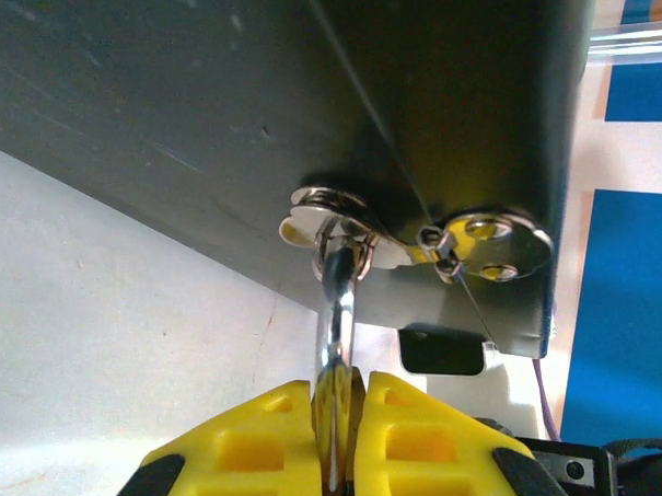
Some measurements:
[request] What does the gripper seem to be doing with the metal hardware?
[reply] Handling a metal hook or clasp
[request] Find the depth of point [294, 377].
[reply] It's roughly 19.2 centimetres from the lens.
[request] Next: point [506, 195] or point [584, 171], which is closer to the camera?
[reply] Point [506, 195] is closer.
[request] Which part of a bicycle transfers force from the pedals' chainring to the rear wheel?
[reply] The chain
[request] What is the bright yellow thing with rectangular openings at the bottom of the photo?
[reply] It is the pair of gripper fingers holding the camera's tool end.
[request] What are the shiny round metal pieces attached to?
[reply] The dark, flat-sided object
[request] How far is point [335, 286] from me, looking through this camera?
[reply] The depth is 6.9 centimetres.
